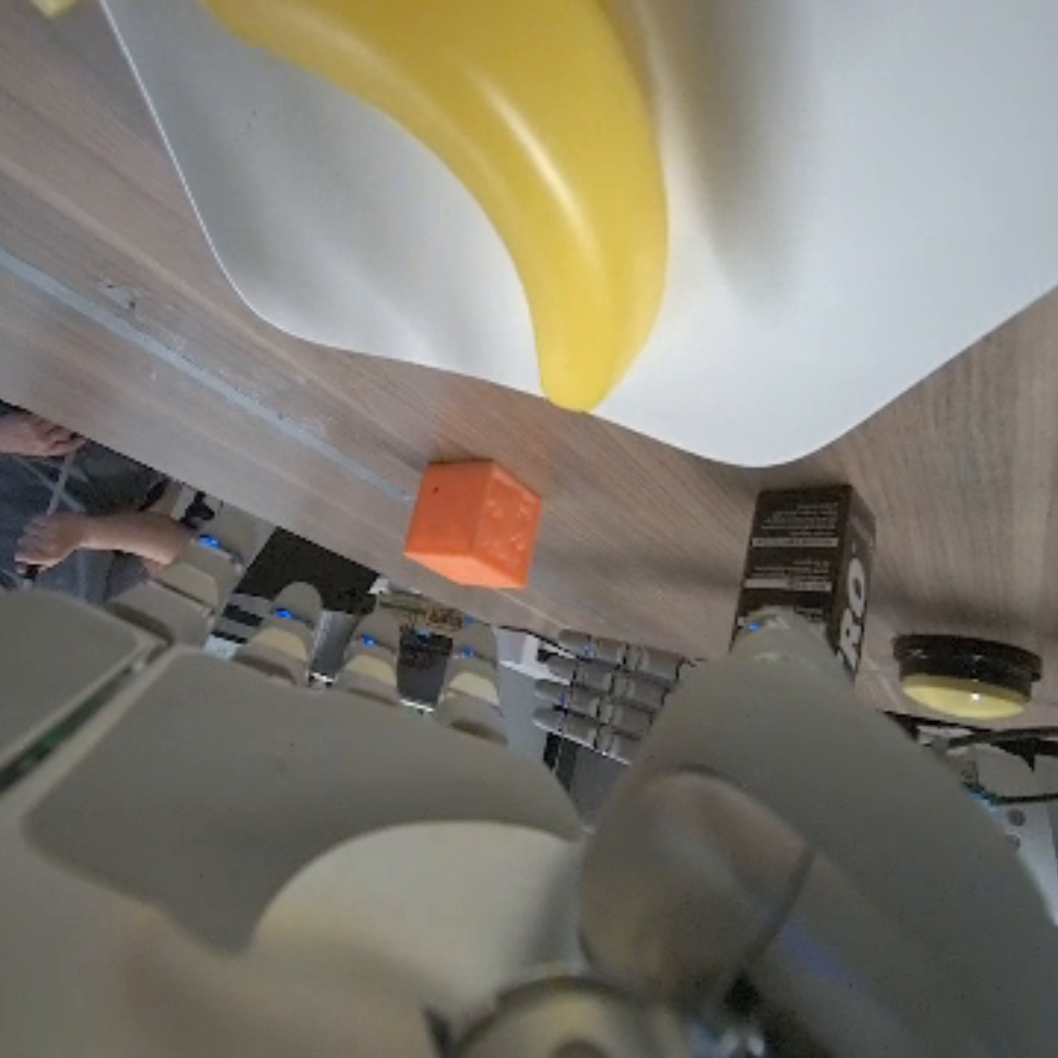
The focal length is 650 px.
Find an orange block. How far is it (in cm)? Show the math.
Location: (477, 509)
Edges: (415, 511), (533, 533)
Apparent size = √((533 − 415)² + (533 − 511)²) = 120 px
Real size ≈ 7.1 cm
Depth = focal length × real size ÷ apparent size = 650 × 7.1 ÷ 120 = 38.5 cm
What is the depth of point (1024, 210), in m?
0.13
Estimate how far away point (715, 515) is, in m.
0.36
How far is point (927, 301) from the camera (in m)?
0.15
